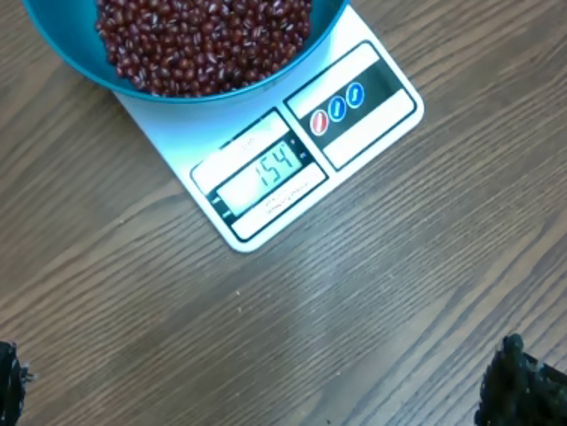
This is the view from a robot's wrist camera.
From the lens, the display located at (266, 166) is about 11.8 in away.
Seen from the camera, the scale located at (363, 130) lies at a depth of 12.1 in.
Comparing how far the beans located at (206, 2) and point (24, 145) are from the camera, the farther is point (24, 145).
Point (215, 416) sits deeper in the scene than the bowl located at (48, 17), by 2.9 in.
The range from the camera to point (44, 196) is 12.2 in.
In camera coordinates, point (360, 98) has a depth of 12.1 in.
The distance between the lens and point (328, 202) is 12.5 in.
